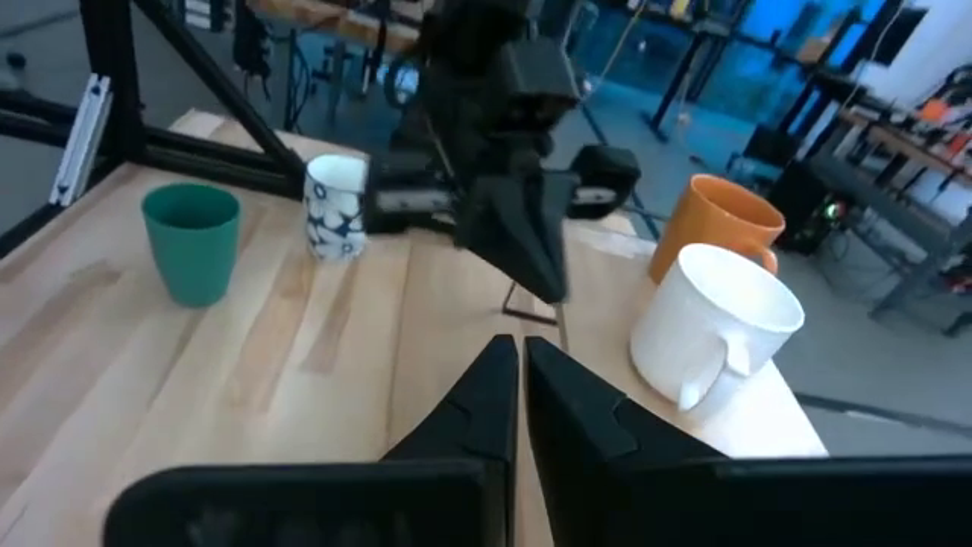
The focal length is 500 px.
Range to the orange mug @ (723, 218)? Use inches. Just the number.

16

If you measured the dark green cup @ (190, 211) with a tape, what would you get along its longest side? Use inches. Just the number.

5

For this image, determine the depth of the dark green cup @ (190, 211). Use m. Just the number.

0.47

